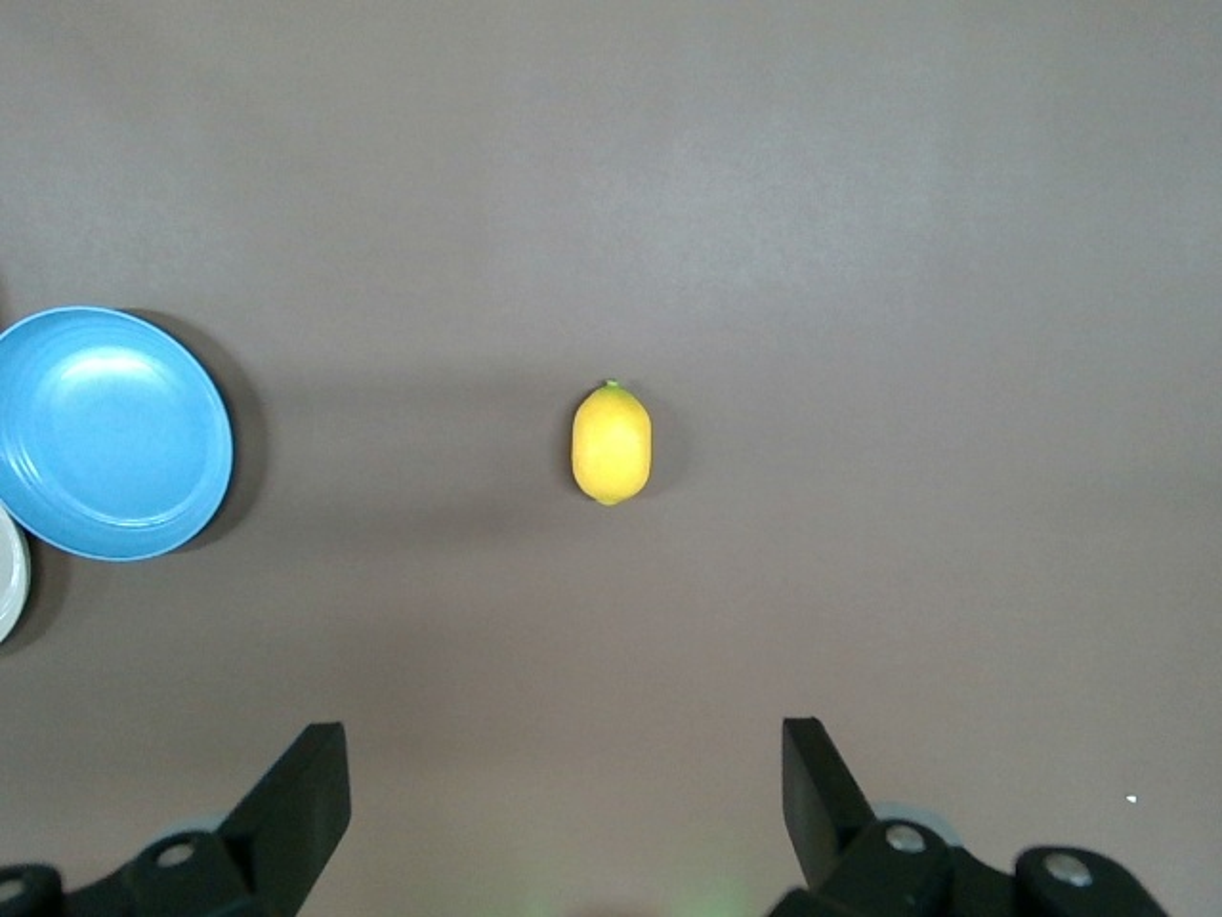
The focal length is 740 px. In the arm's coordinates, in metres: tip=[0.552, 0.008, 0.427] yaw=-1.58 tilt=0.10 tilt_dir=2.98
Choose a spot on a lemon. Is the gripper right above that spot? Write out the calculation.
Lemon: at (613, 430)
Going straight down, the gripper lands at: (603, 434)
Gap right in the image ≈ 0.008 m
Gap up in the image ≈ 0.003 m
Image right, in the arm's axes = (cos(yaw), sin(yaw)) = (cos(-1.58), sin(-1.58)) = (-0.009, -1.000)
Image up, in the arm's axes = (-sin(yaw), cos(yaw)) = (1.000, -0.009)
Move = gap right * image right + gap up * image up = 0.008 * (-0.009, -1.000) + 0.003 * (1.000, -0.009) = (0.003, -0.008) m
Target = tip + move = (0.552, 0.008) + (0.003, -0.008) = (0.555, 0.000) m
Length of the move = sqrt(0.003^2 + (-0.008)^2) = 0.009 m
Lined up (within 0.02 m)? 0.009 < 0.02, so yes
